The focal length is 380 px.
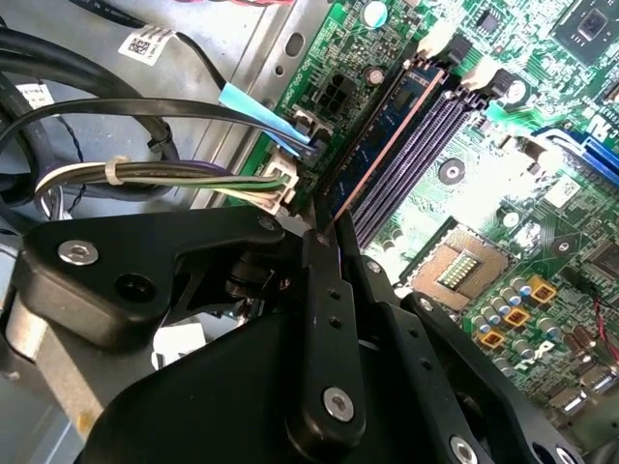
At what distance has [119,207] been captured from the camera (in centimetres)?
18.6

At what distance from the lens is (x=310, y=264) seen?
0.11 meters

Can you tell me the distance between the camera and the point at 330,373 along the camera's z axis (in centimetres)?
6.7

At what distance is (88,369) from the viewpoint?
0.06 m

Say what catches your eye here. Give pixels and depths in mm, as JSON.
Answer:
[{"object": "ram", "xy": [387, 134], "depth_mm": 131}]

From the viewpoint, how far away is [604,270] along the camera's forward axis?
196mm

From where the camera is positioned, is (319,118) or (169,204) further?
(169,204)

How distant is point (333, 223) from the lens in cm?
14.0

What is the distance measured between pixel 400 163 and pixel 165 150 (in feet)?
0.32

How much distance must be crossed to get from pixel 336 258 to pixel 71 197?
12.1cm

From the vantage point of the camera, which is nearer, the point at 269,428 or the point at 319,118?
the point at 269,428

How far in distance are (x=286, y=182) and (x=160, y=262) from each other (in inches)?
3.05

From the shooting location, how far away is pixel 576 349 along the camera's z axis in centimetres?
22.3

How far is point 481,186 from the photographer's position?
17.3cm

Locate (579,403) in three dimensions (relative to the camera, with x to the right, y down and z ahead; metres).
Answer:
(0.169, 0.108, 0.236)

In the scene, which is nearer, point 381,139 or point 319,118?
point 381,139

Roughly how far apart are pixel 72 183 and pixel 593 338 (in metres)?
0.27

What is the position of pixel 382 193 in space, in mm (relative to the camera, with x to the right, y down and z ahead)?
(32, -16, 168)
